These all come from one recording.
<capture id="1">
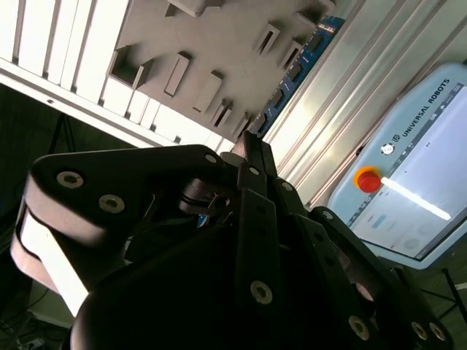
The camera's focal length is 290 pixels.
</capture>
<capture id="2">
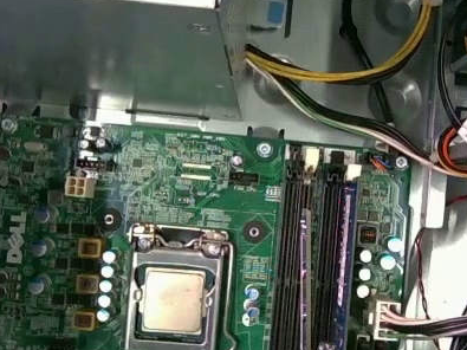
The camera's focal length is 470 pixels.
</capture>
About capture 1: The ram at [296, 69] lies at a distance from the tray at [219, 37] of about 22 centimeters.
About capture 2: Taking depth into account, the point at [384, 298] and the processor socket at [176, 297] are 10 centimeters apart.
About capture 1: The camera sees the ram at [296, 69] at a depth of 17 centimeters.
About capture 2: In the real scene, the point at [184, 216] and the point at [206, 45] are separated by 13 centimeters, point to point.
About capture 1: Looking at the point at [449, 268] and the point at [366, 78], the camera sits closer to the point at [366, 78].
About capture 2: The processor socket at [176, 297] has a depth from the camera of 24 centimeters.
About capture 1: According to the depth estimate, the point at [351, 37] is 35 centimeters from the camera.
